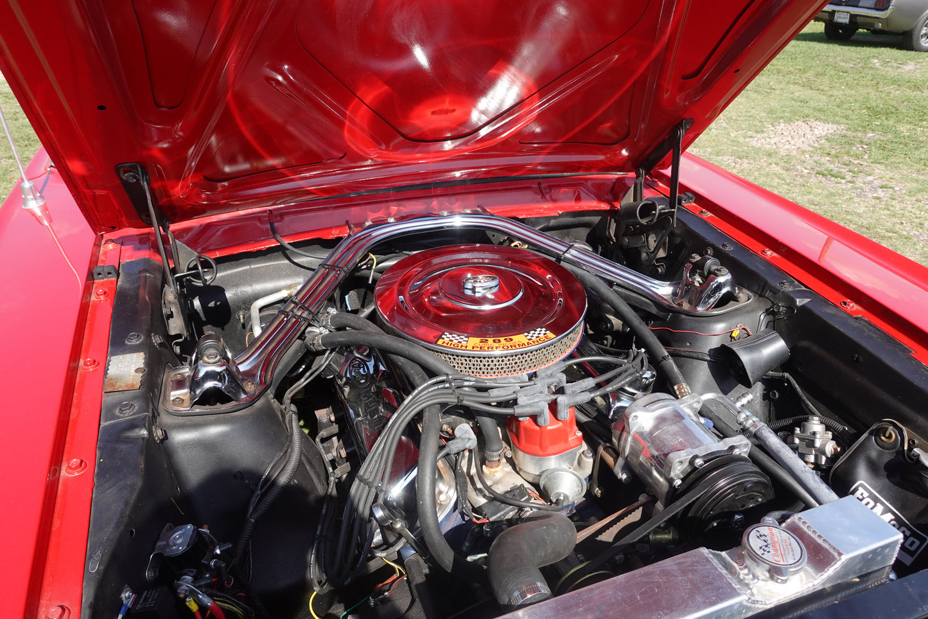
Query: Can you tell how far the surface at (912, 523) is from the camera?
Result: 101.6 centimeters.
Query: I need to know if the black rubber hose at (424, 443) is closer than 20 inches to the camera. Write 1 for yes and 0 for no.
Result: 0
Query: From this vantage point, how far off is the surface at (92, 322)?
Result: 122.9 centimeters.
